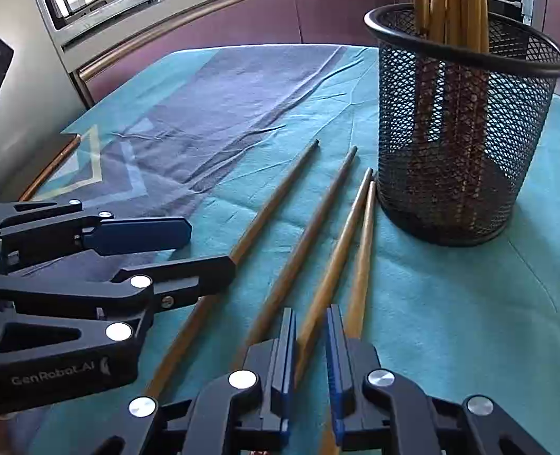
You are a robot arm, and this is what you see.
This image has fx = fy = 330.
<question>From the camera, how far is point (x=62, y=106)? Use a full sentence.</question>
<answer>Relative to the camera, point (x=62, y=106) sits at a depth of 400 mm.</answer>
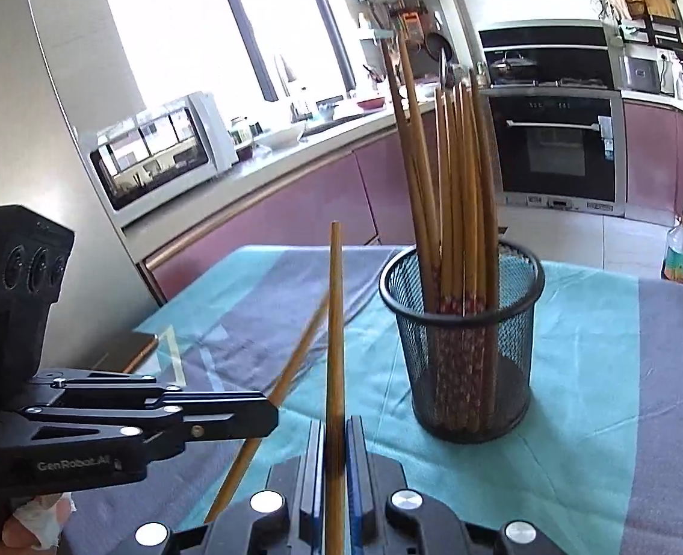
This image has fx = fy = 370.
<question>From the camera, how far is point (x=192, y=257)? Use a full sentence.</question>
<answer>Relative to the camera, point (x=192, y=257) sits at a depth of 717 mm.</answer>
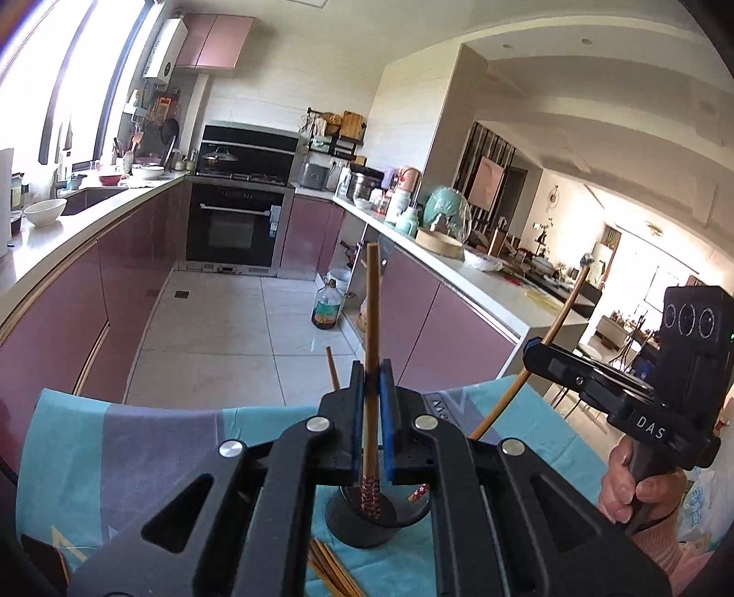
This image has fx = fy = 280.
<question>From the camera, how far is point (x=160, y=304)? Use a full sentence.</question>
<answer>Relative to the camera, point (x=160, y=304) sits at a depth of 1484 mm.</answer>
